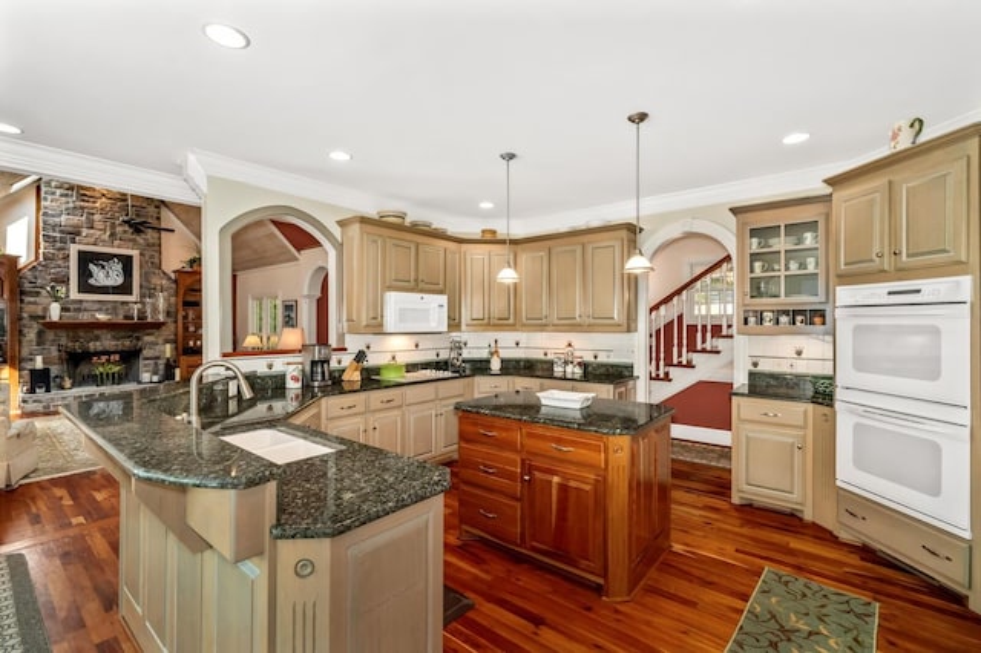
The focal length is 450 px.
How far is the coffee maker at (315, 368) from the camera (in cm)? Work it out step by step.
Edge pixels: (317, 343), (317, 386)
Physical size ≈ 39.2 cm
Size in pixels = 386 - 343 = 43 px
Distance = focal length · physical size / size in pixels = 450 · 39.2 / 43 = 410.2 cm
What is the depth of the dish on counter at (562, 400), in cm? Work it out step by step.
Edge pixels: (536, 394), (593, 399)
Physical size ≈ 37.0 cm
Size in pixels = √((593 - 536)² + (399 - 394)²) = 57 px
Distance = focal length · physical size / size in pixels = 450 · 37.0 / 57 = 292.1 cm
